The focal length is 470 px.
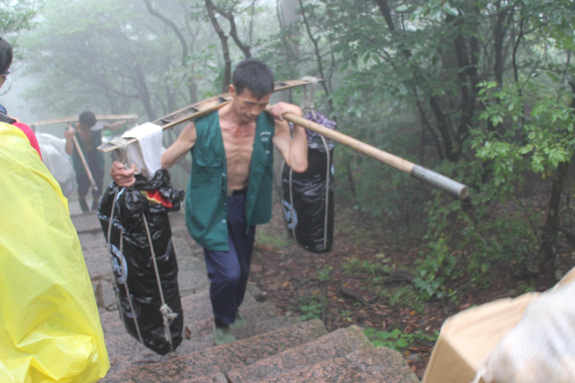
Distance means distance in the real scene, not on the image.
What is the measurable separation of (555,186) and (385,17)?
2166 mm

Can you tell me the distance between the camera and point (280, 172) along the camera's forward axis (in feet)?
21.0

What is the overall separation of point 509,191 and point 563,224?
0.60 meters

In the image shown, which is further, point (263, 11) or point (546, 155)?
point (263, 11)

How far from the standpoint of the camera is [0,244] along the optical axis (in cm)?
111

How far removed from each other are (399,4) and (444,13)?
33.2 inches

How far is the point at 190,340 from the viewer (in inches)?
131

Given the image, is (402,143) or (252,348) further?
(402,143)

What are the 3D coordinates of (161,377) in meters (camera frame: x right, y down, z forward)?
(-0.72, 1.07, 2.66)

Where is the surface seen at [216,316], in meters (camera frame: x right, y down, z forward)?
(-0.48, 0.85, 3.17)

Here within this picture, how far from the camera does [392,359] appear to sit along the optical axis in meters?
2.33

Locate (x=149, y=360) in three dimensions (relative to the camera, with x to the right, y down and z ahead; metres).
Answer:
(-0.87, 1.07, 2.96)

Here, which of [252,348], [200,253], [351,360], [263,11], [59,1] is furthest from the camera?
[59,1]

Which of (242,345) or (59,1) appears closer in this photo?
(242,345)

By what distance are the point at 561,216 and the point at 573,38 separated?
1428 mm

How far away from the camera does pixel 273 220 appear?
24.0 ft

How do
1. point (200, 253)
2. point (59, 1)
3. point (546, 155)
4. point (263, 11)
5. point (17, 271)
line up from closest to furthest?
1. point (17, 271)
2. point (546, 155)
3. point (200, 253)
4. point (263, 11)
5. point (59, 1)

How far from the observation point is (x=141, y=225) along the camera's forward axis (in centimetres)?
249

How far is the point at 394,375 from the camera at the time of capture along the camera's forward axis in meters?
2.22

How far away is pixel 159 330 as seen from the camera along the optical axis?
8.61ft

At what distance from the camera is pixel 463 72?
180 inches

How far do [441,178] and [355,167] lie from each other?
505 cm

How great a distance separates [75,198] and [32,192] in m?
10.1
